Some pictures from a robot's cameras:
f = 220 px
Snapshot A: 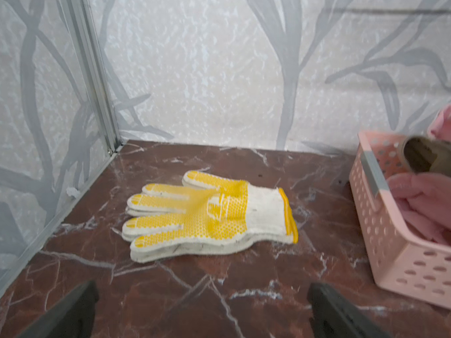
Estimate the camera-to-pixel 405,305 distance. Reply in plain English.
The depth is 25.2 cm.
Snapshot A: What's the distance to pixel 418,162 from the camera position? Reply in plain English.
The camera is 31.8 cm from pixel 418,162.
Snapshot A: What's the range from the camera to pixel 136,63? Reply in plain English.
The depth is 42.6 cm.
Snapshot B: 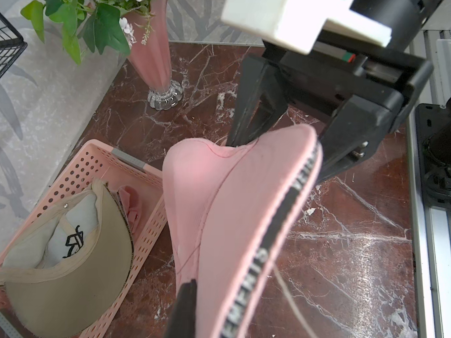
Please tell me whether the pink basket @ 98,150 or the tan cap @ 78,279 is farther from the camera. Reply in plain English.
It would be the pink basket.
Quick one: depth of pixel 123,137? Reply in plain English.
Roughly 52.0 cm from the viewpoint.
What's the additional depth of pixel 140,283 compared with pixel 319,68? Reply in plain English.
Pixel 140,283 sits 24.0 cm further back.
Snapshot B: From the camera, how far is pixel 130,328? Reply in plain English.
That's 35.1 cm.
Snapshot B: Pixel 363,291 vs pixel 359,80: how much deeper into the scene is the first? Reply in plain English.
It's 23.0 cm farther away.
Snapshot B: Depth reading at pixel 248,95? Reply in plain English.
The camera is 16.4 cm from pixel 248,95.
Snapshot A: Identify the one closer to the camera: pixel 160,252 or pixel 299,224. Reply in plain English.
Pixel 160,252 is in front.
